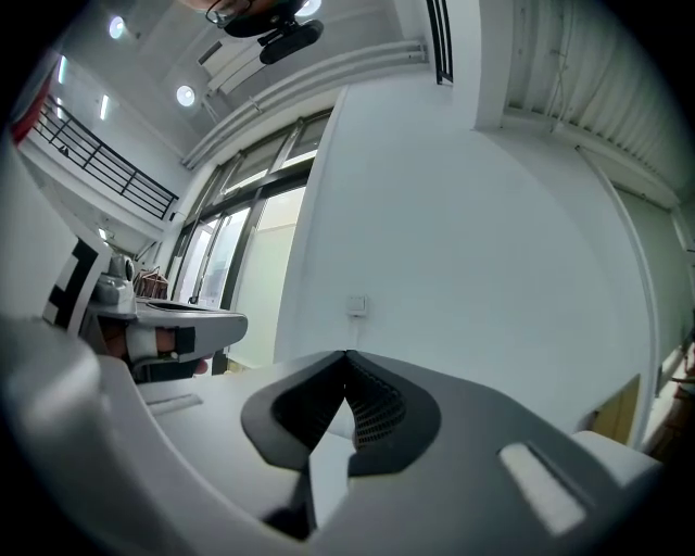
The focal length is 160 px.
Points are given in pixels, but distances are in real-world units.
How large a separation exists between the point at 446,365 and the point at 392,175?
0.888m

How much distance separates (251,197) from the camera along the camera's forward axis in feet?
5.506

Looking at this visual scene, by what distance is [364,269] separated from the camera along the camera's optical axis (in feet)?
2.191

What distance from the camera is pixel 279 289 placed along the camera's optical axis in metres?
1.157

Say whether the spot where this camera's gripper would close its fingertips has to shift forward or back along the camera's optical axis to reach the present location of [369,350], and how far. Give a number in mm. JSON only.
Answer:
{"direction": "forward", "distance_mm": 459}

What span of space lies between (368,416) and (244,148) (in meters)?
4.349

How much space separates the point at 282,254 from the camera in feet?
4.117

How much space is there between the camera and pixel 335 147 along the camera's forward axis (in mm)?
1029

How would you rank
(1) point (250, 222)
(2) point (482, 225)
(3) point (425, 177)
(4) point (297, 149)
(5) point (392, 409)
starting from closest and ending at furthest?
(5) point (392, 409) < (2) point (482, 225) < (3) point (425, 177) < (1) point (250, 222) < (4) point (297, 149)

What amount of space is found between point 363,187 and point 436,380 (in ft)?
2.951

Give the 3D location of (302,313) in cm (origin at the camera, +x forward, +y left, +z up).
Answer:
(69.6, 20.5, -17.9)

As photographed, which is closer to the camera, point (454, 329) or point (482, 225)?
point (454, 329)

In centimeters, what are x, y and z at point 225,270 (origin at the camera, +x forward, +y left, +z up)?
(143.3, 125.2, 1.8)

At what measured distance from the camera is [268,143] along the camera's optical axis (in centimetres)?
241.1

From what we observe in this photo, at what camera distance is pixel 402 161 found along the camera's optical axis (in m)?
0.788

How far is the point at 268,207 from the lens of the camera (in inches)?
61.81

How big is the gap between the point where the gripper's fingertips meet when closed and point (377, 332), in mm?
512

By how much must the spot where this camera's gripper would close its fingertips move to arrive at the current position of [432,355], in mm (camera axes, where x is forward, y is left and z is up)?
(380, -291, -229)

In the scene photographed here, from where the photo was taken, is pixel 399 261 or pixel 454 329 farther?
pixel 399 261

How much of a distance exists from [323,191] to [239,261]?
42.23 inches

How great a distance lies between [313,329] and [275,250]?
906 mm

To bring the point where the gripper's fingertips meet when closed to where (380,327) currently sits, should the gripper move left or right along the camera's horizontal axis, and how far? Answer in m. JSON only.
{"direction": "right", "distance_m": 0.124}

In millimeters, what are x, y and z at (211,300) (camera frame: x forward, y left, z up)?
(1399, 1432, -287)

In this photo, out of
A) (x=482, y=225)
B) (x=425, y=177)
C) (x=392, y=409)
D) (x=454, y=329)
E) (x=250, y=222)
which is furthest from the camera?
(x=250, y=222)

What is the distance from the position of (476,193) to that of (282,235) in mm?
1366

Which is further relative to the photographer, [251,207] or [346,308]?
[251,207]

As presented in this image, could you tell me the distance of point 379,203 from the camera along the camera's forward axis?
2.436 ft
